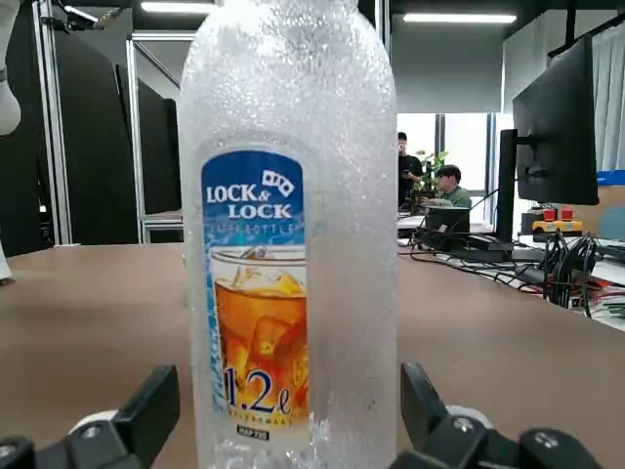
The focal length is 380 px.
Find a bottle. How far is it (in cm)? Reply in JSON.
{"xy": [287, 102], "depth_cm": 12.1}
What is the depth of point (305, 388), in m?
0.127
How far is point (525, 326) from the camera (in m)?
0.454
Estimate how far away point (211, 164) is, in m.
0.127
